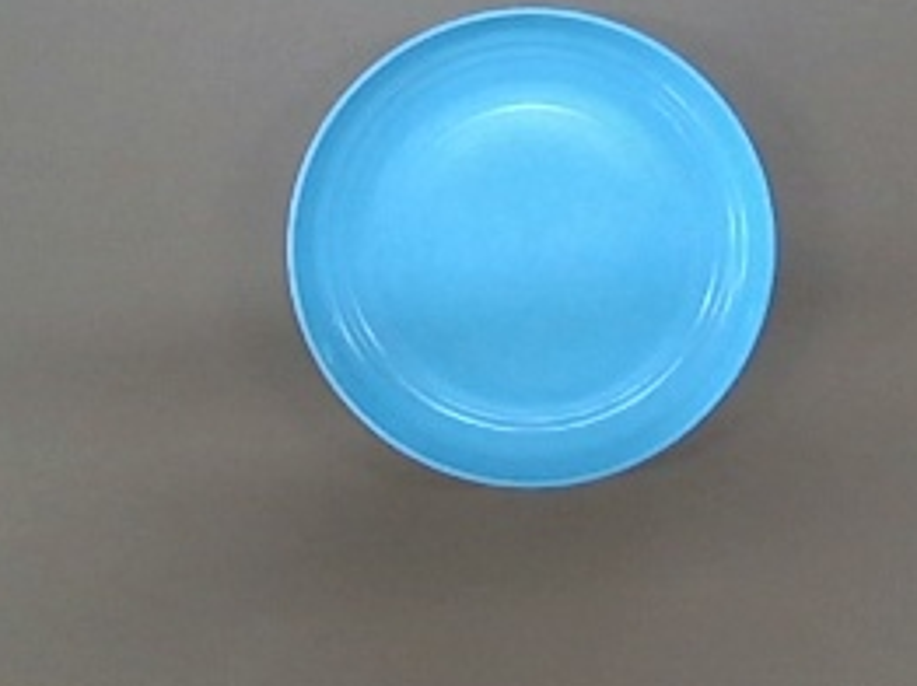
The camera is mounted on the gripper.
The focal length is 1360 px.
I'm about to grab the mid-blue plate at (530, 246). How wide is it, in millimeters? 197
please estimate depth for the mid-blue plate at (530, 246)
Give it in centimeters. 56.9
